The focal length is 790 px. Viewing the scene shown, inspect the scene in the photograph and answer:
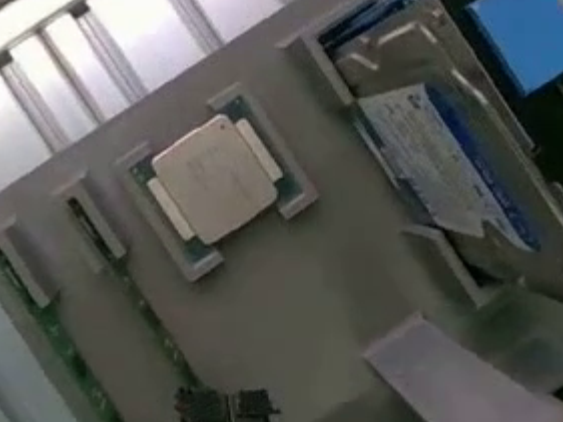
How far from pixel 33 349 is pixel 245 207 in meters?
0.109

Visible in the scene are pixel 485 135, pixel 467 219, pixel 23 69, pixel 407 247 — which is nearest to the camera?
pixel 485 135

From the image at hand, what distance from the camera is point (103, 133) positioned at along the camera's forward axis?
0.330m

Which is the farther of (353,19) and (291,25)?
(291,25)

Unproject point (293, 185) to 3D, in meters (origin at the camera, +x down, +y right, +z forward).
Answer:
(-0.011, 0.004, 0.332)

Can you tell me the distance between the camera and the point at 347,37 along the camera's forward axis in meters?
0.294

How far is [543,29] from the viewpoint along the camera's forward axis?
0.636ft

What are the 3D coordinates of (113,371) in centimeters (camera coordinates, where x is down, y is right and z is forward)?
(6.8, -7.2, 33.7)

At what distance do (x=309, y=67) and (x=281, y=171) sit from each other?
0.045 metres

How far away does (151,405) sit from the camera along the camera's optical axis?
340mm

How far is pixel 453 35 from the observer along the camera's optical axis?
199 mm

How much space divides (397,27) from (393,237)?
0.138 meters

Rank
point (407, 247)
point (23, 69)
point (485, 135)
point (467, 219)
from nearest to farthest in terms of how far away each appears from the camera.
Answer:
1. point (485, 135)
2. point (467, 219)
3. point (23, 69)
4. point (407, 247)

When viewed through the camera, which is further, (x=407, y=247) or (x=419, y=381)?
(x=407, y=247)

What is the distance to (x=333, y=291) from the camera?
348mm

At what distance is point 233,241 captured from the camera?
0.339 metres

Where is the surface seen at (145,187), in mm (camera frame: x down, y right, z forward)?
(-10, -56, 322)

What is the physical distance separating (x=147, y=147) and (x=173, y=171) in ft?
0.050

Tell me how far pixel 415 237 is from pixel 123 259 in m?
0.122

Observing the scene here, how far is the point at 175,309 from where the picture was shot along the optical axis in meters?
0.338

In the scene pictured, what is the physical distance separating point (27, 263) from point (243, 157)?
9.9cm

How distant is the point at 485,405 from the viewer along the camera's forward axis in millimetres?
246

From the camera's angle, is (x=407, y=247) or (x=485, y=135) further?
(x=407, y=247)
